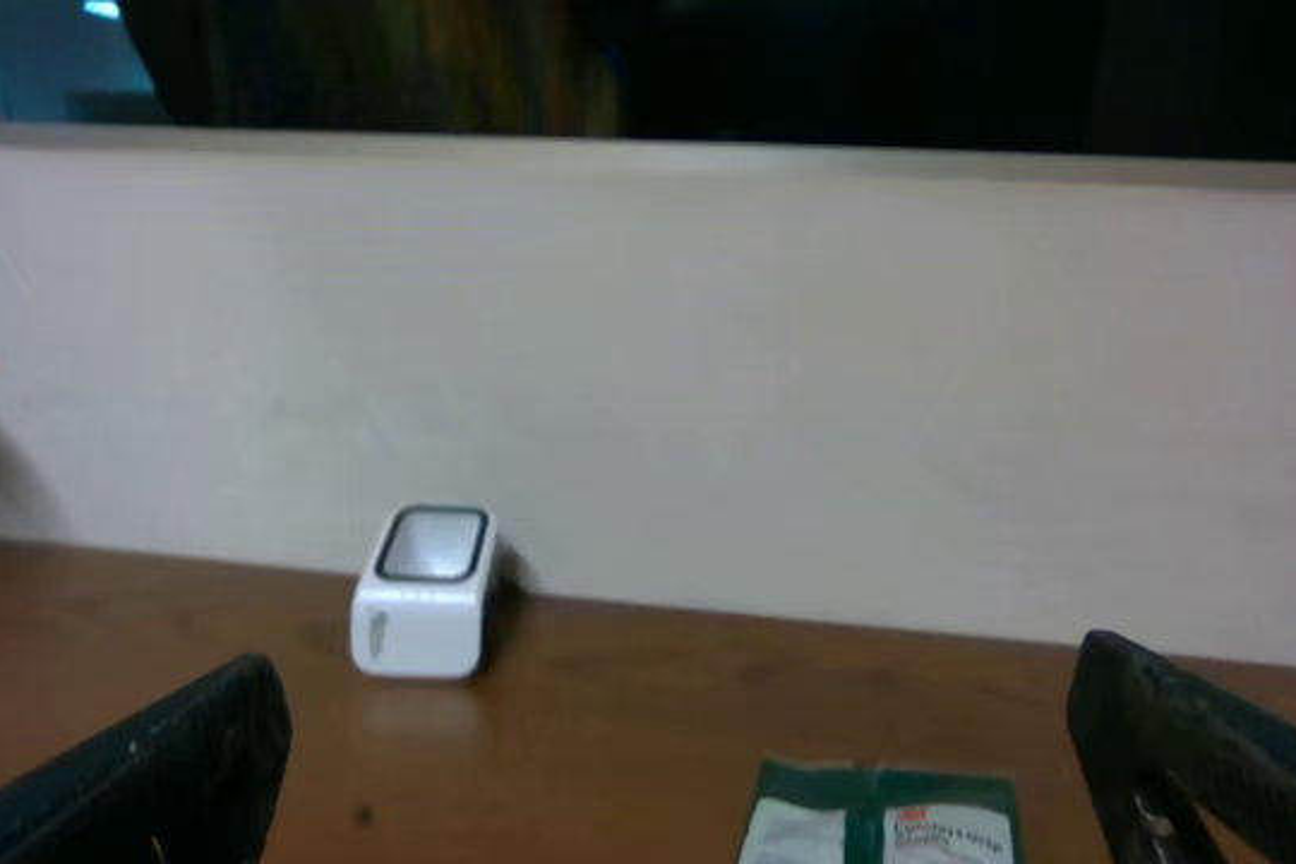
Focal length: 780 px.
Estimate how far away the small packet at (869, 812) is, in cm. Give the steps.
True size ~ 13.5 cm
Edges: (752, 812), (1016, 812)
Size in pixels = 1016 - 752 = 264 px
Distance = focal length * true size / size in pixels = 780 * 13.5 / 264 = 39.9 cm
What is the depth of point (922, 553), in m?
0.625
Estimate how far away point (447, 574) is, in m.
0.550
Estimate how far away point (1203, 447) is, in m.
0.578
